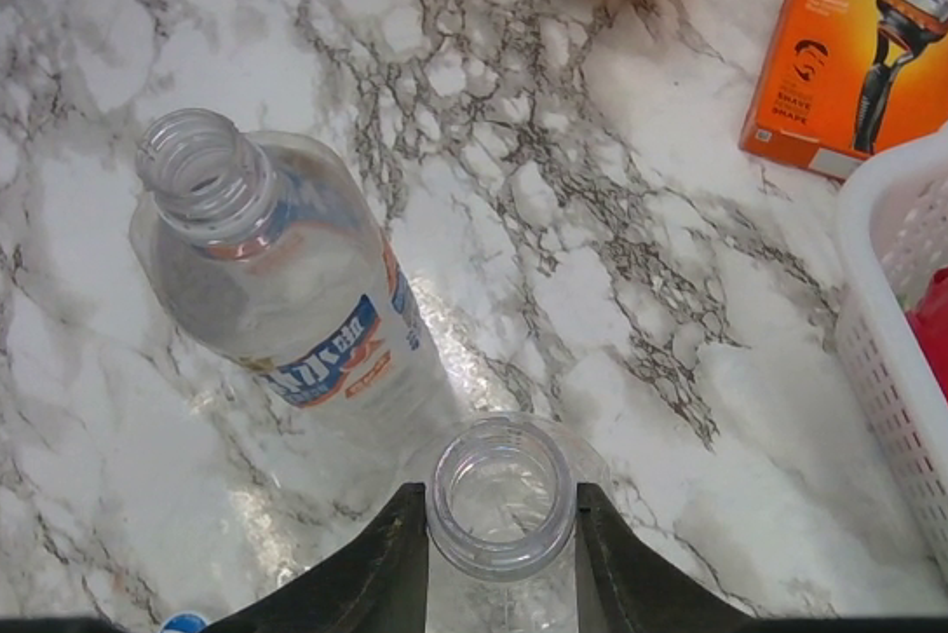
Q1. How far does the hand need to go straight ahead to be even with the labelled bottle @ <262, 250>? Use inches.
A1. Looks like 2.7 in.

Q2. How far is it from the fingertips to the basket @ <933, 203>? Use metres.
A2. Around 0.242 m, I'd say.

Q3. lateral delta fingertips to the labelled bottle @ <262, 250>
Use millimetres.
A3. 65 mm to the left, roughly.

